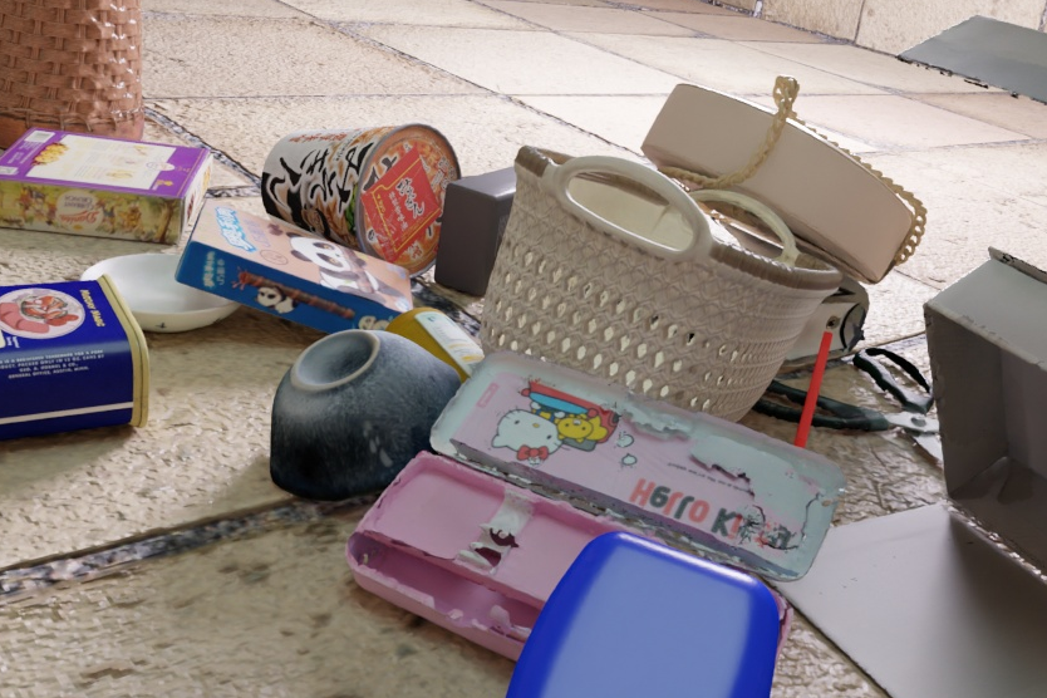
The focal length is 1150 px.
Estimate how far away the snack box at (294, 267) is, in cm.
78.2
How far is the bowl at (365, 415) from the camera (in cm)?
61.4
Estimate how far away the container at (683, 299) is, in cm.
70.5
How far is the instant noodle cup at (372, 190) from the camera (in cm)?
92.0
